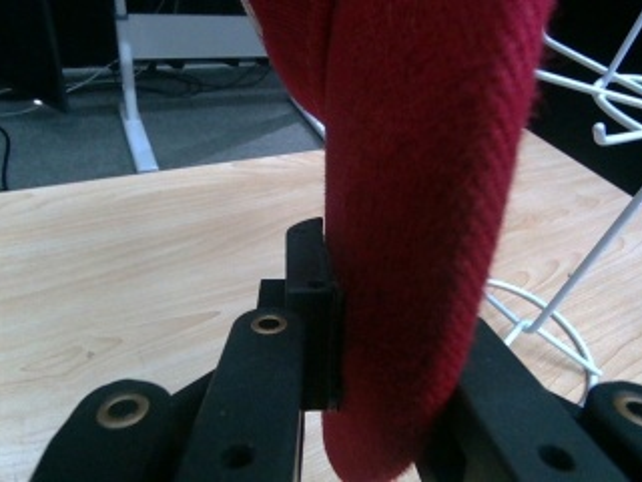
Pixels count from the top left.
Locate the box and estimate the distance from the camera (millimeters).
I can't find the box in this picture.
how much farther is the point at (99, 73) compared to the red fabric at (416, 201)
By about 1676 millimeters.
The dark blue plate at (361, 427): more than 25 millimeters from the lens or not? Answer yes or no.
This photo doesn't show any dark blue plate.
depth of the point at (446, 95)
Approximately 52 millimeters.
